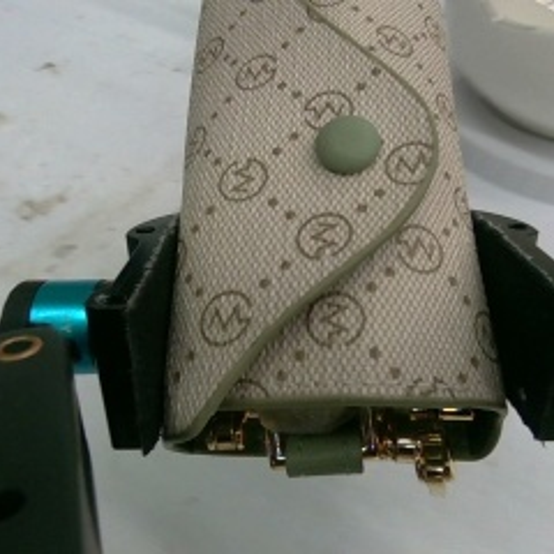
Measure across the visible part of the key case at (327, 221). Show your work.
Actual size ~ 5.5 cm
Edges: (180, 220), (468, 223)
Size in the image = sqrt((468 - 180)**2 + (223 - 220)**2) = 288 px
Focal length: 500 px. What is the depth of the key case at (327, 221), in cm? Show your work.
Distance from the camera = focal length * actual size / size in the image = 500 * 5.5 / 288 = 9.5 cm
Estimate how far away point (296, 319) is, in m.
0.084
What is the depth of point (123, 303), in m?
0.075
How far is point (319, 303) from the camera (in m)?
0.084
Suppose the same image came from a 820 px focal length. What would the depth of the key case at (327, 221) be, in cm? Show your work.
Distance from the camera = focal length * actual size / size in the image = 820 * 5.5 / 288 = 15.7 cm
